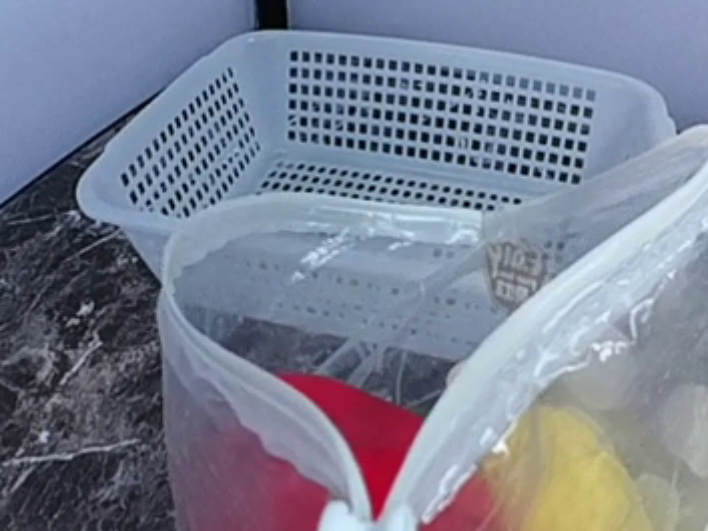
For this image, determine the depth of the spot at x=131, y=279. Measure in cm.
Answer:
Roughly 48.2 cm
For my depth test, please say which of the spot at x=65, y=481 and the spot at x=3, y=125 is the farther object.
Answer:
The spot at x=3, y=125
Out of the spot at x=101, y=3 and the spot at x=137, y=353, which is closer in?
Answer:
The spot at x=137, y=353
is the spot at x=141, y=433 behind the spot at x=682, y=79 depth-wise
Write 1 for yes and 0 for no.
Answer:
0
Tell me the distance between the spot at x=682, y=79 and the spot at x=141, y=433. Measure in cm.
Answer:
Roughly 63.2 cm
